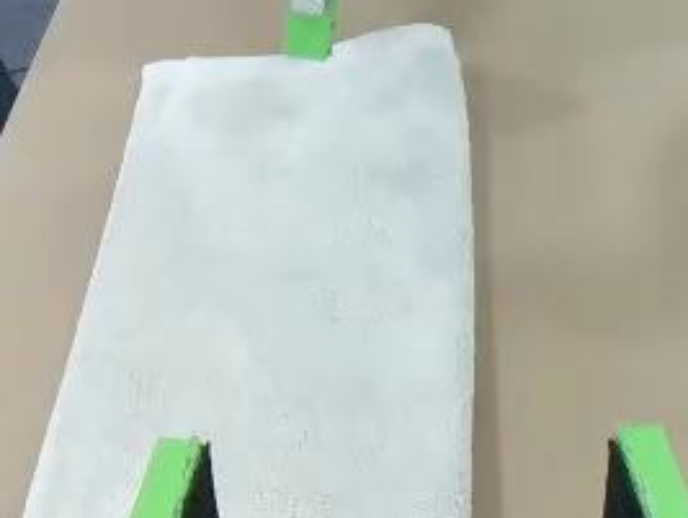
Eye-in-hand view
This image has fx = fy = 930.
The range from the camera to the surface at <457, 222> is 44.9 cm.
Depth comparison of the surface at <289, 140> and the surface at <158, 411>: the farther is the surface at <289, 140>.
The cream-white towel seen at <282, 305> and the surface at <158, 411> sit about 7.5 cm from each other.
